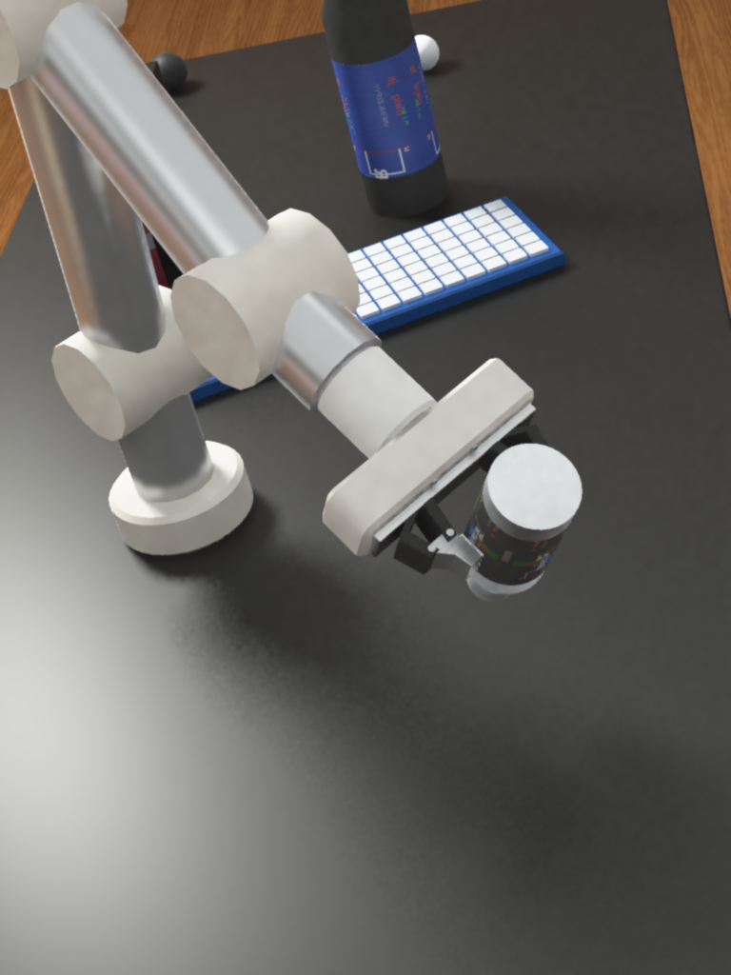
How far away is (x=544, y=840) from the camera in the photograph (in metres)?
1.07

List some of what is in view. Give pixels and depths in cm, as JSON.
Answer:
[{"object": "ball", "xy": [171, 69], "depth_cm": 208.1}]

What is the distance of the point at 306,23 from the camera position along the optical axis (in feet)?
13.07

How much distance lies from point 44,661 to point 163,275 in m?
0.48

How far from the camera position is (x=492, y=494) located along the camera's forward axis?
1046mm

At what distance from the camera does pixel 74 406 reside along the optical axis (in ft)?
4.44

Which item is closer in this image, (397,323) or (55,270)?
(397,323)

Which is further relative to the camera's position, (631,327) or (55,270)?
(55,270)

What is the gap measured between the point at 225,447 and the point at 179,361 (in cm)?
11.5

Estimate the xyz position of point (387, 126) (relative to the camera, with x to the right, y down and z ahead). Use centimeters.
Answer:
(2.0, -31.8, 168.5)

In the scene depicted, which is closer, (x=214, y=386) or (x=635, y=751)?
(x=635, y=751)

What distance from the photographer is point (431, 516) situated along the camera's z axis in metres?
1.09

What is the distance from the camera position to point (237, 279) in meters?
1.11

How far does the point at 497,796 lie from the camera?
3.641 feet

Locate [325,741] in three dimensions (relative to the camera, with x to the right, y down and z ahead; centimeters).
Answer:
(-2.5, 15.7, 118.3)

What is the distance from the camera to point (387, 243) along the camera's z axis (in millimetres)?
1664

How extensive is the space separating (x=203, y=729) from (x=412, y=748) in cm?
14.4

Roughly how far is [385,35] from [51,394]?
0.42 meters
